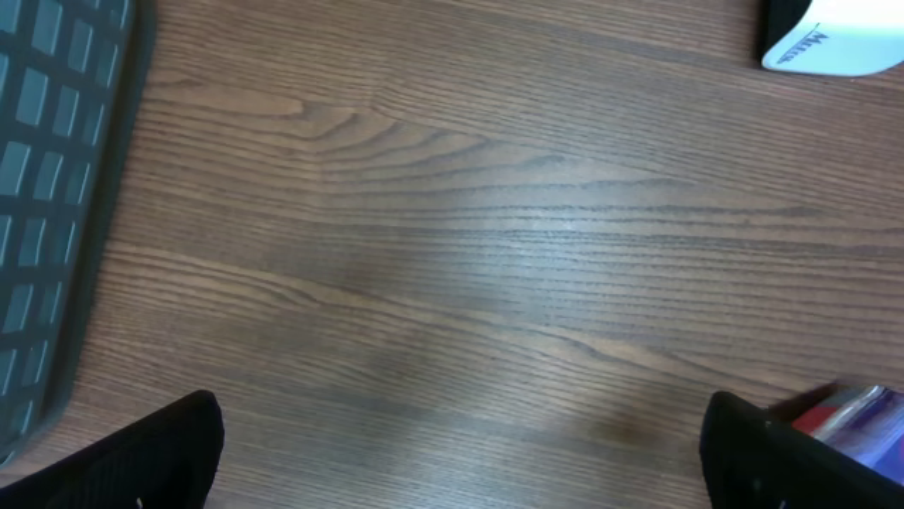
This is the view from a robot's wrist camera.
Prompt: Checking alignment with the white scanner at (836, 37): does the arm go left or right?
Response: Right.

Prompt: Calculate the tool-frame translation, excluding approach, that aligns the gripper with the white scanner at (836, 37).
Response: Right by 238 millimetres, then up by 70 millimetres.

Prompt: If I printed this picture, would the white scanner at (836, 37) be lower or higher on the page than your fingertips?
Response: Higher.

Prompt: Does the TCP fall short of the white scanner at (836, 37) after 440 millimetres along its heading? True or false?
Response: False.

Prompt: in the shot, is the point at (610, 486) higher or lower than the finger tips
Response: Lower.

